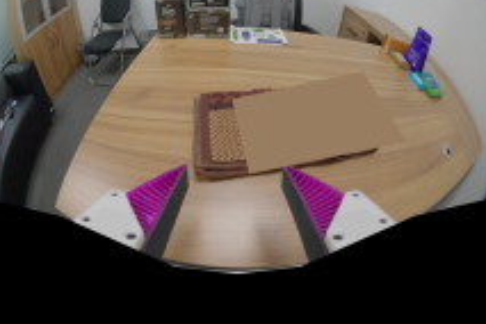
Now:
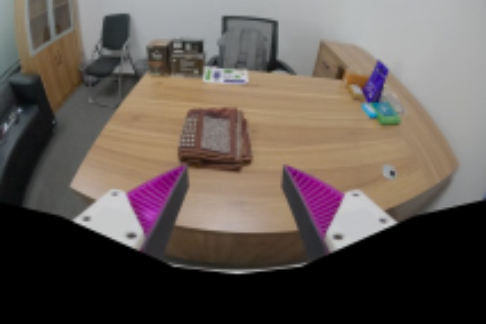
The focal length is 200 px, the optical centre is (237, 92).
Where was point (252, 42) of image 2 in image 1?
[276, 2]
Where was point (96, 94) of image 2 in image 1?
[98, 74]
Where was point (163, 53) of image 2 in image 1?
[176, 8]
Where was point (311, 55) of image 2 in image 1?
[331, 23]
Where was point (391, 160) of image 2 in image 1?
[446, 137]
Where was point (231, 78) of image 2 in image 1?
[265, 38]
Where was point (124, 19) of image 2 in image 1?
out of view
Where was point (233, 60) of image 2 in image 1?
[256, 22]
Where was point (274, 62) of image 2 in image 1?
[300, 26]
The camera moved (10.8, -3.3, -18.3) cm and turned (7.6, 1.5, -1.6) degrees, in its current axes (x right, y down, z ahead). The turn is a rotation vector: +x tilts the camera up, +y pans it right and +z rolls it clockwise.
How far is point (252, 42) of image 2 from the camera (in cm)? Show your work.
Match in image 1: (276, 2)
Lens distortion: too large to triangulate
Depth ~ 129.4 cm
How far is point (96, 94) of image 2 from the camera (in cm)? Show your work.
Match in image 1: (98, 74)
Lens distortion: too large to triangulate
Depth ~ 188.3 cm
